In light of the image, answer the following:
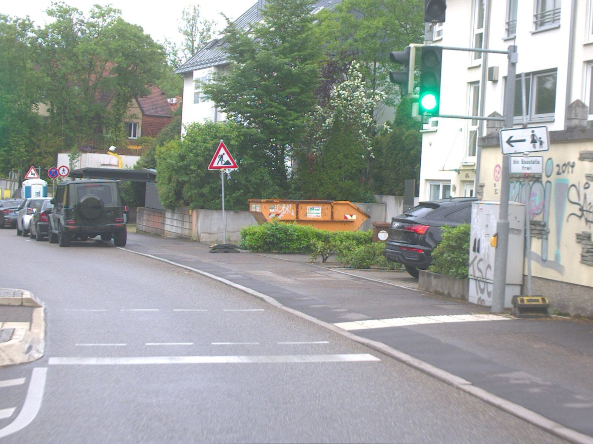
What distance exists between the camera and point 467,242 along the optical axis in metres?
20.0

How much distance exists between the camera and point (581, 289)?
50.9 ft

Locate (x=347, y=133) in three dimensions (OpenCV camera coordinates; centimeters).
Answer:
(175, -301, 4325)

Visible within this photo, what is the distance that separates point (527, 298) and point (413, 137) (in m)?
25.7

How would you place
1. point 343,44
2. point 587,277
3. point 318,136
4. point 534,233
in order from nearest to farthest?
point 587,277 < point 534,233 < point 318,136 < point 343,44

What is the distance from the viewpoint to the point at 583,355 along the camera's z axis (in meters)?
12.3

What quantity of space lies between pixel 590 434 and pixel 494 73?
1094 inches

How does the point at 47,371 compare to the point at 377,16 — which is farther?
the point at 377,16

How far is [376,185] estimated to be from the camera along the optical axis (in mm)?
47025

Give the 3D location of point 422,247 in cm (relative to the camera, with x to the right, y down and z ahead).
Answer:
(232, 47, 2337)

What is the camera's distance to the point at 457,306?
706 inches

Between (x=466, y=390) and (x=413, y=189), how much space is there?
3221 centimetres

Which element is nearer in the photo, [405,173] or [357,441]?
[357,441]

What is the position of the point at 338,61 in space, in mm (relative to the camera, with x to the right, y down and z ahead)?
(1721, -6478, 51610)

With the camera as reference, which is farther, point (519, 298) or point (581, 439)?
point (519, 298)

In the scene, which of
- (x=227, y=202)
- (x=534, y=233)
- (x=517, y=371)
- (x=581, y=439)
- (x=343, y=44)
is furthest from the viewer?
(x=343, y=44)

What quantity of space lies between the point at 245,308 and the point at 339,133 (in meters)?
26.3

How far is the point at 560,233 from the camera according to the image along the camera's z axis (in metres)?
16.1

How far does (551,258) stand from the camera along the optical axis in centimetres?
1648

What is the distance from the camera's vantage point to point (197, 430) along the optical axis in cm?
850

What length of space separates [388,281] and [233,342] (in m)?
9.72

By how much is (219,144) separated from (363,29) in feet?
40.7

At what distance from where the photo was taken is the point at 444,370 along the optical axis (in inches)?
448
